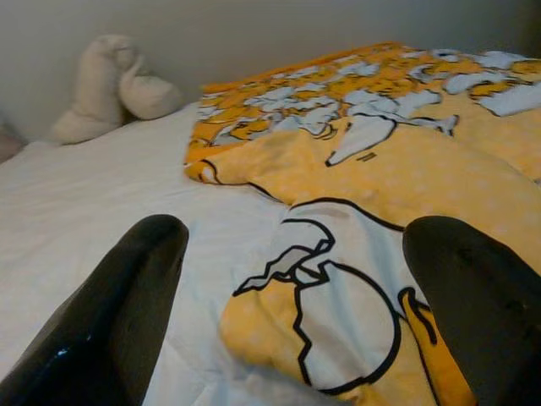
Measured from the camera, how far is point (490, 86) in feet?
2.030

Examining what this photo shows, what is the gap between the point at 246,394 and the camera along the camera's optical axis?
28.4cm

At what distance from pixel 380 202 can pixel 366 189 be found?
0.089 feet

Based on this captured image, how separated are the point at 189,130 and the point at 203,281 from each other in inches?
24.55

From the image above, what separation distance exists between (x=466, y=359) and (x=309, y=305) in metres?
0.225

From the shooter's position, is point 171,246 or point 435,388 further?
point 435,388

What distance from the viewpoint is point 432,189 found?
1.127ft

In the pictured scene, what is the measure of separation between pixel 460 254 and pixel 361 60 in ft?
3.825

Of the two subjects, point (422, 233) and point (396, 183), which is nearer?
point (422, 233)

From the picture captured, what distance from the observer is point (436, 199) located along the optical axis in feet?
1.090

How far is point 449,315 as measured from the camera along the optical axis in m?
0.085

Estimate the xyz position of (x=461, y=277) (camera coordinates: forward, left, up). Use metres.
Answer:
(0.078, -0.043, -0.017)

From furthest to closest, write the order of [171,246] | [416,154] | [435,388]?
[416,154]
[435,388]
[171,246]

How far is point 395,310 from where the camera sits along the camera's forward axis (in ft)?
0.928

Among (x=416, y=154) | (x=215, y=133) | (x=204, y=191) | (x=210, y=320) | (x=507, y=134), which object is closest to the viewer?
(x=210, y=320)

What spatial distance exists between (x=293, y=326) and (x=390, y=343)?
3.04 inches

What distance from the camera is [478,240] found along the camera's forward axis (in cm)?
8.0

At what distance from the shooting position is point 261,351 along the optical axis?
28.3 cm

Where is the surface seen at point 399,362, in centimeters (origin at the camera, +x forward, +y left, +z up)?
(26.0, -9.8, -12.2)

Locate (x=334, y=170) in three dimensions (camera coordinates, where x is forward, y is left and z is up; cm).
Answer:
(43.7, -8.1, 3.9)

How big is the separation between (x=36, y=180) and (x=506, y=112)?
1026 mm

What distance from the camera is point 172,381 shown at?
30.0cm

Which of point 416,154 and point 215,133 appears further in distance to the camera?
point 215,133
